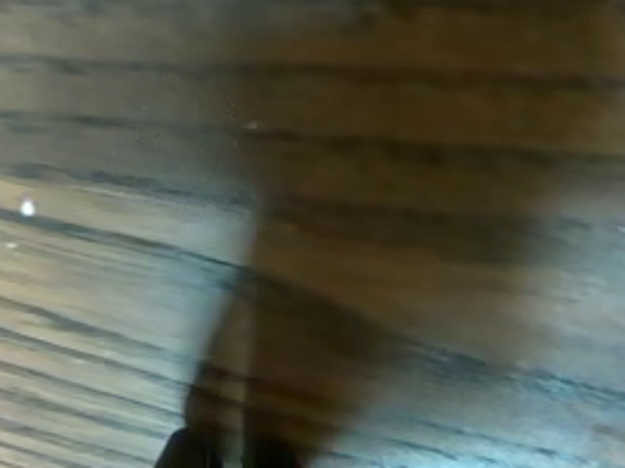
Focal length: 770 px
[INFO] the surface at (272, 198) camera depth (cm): 7.6
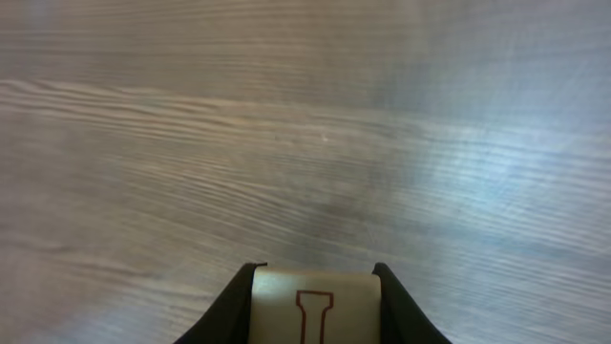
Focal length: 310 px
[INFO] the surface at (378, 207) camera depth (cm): 21.7
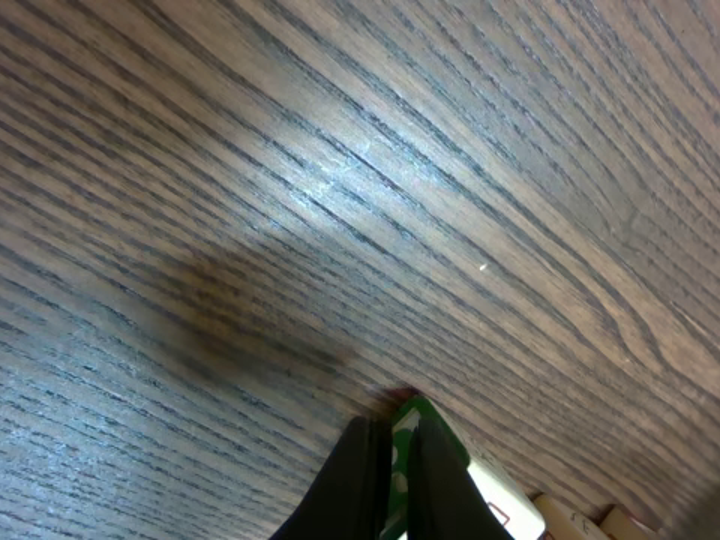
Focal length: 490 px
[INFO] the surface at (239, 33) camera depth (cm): 9.1
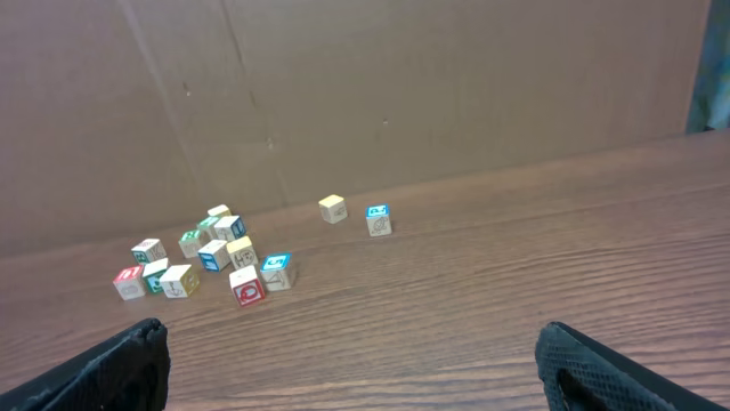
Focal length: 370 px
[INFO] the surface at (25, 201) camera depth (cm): 67.7
